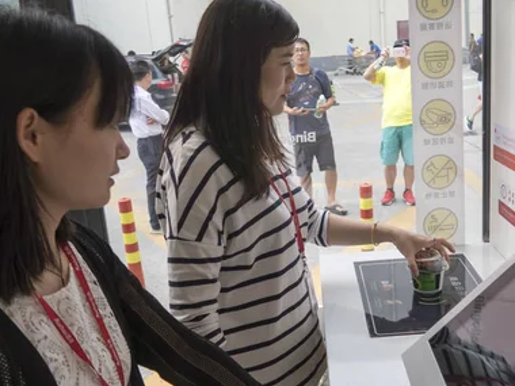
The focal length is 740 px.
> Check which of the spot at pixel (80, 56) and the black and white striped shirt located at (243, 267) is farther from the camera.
The black and white striped shirt located at (243, 267).
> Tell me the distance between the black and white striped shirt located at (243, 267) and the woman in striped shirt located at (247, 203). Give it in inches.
~5.6 in.
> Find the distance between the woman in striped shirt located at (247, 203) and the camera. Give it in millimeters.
~1613 mm.
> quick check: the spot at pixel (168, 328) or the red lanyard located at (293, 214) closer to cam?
The spot at pixel (168, 328).
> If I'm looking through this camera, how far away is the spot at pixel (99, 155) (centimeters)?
~125.6 cm.
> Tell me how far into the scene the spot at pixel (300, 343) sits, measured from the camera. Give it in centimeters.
~171.5 cm.
